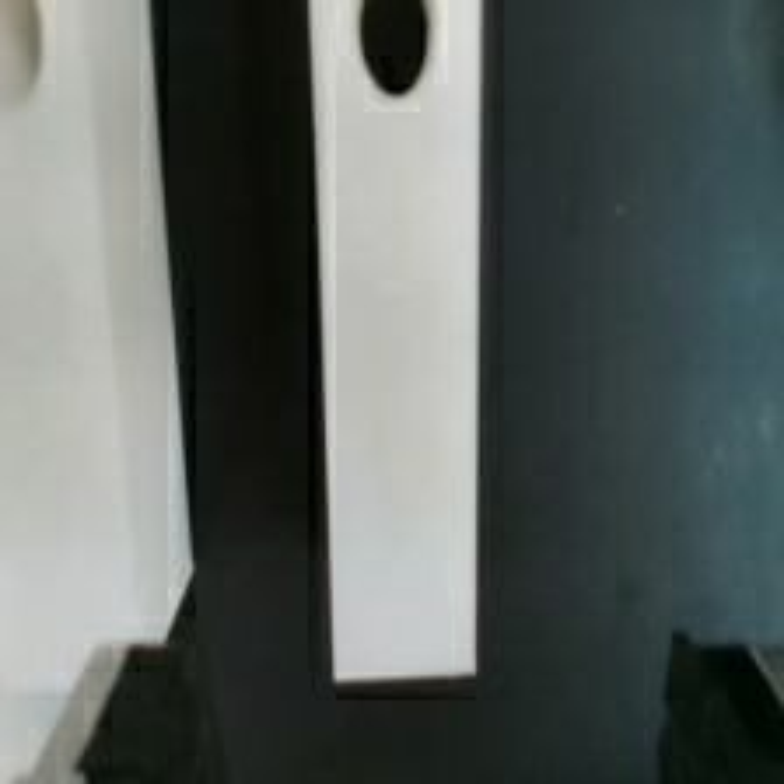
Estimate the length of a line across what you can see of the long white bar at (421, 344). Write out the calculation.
Real span ≈ 3.0 cm
Edge pixels: (323, 344), (477, 344)
Span in pixels = 477 - 323 = 154 px
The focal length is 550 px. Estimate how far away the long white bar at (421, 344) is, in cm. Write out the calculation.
Distance = focal length × real span / span in pixels = 550 × 3.0 / 154 = 10.7 cm
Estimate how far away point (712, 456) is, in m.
0.146
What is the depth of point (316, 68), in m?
0.102
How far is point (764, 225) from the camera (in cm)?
13.8
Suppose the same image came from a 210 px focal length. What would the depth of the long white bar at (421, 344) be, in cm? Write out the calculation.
Distance = focal length × real span / span in pixels = 210 × 3.0 / 154 = 4.1 cm
